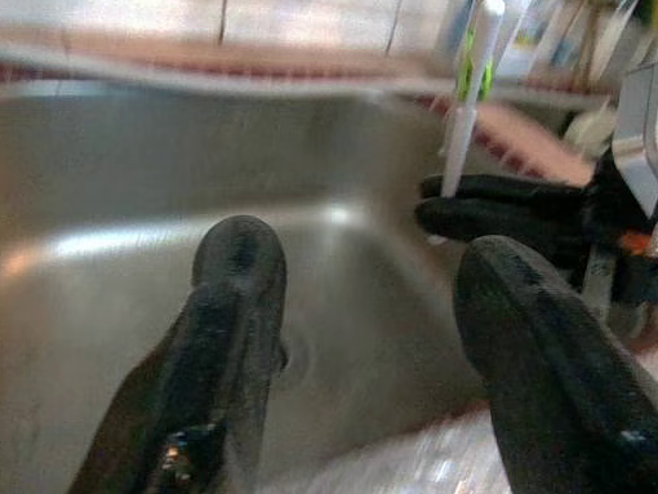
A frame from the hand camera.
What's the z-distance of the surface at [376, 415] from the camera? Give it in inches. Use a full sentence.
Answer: Along the camera's viewing axis, the surface at [376, 415] is 15.7 inches out.
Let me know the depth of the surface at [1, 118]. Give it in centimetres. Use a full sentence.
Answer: The z-distance from the camera to the surface at [1, 118] is 33.9 centimetres.
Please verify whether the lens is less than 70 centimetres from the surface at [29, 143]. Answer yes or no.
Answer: yes
